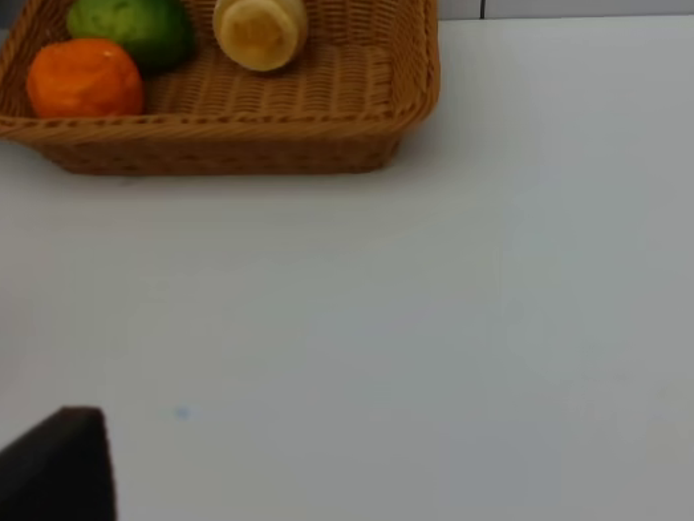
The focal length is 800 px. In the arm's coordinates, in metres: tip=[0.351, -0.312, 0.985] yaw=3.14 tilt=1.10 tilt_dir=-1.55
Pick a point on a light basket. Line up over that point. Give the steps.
Light basket: at (234, 137)
Going straight down, the gripper lands: below the image
Gap right in the image ~ -0.108 m
Gap up in the image ~ 0.313 m
Image right, in the arm's axes = (cos(yaw), sin(yaw)) = (cos(3.14), sin(3.14)) = (-1.000, 0.002)
Image up, in the arm's axes = (-sin(yaw), cos(yaw)) = (-0.002, -1.000)
Move = gap right * image right + gap up * image up = -0.108 * (-1.000, 0.002) + 0.313 * (-0.002, -1.000) = (0.107, -0.313) m
New position = tip + move = (0.351, -0.312) + (0.107, -0.313) = (0.458, -0.625) m
Distance to move = sqrt(0.107**2 + (-0.313)**2) = 0.331 m
Lined up to begin with (within 0.02 m)? 0.331 >= 0.02, so no
